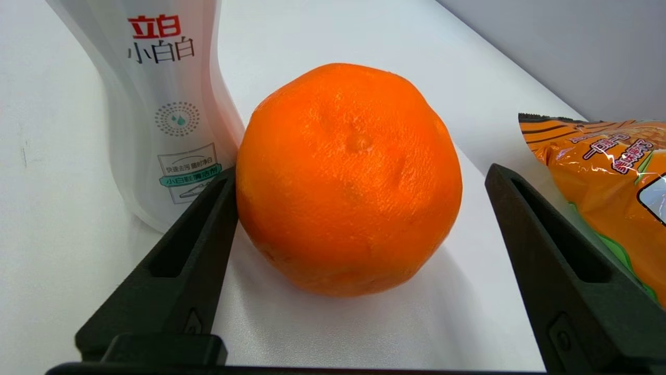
Between point [55, 108] and the orange at [348, 177], the one that comes first in depth is the orange at [348, 177].
The camera is separated from point [231, 144] by 5 in.
Point [283, 62] lies at a distance from the orange at [348, 177] of about 7 in.
Point [473, 169] sits 8 in from the camera.
